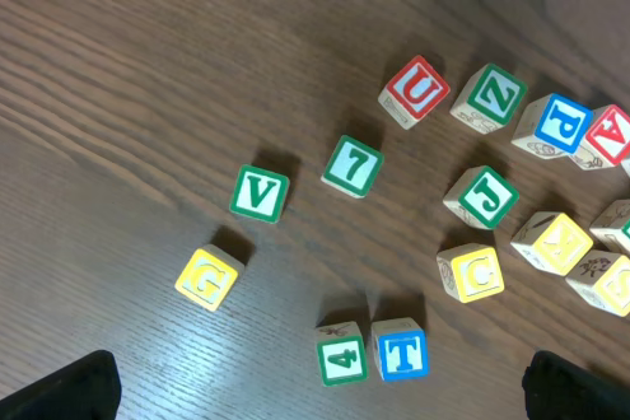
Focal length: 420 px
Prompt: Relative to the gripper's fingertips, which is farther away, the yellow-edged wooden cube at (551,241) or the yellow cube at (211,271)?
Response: yellow-edged wooden cube

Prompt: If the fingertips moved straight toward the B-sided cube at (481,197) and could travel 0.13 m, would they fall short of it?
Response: yep

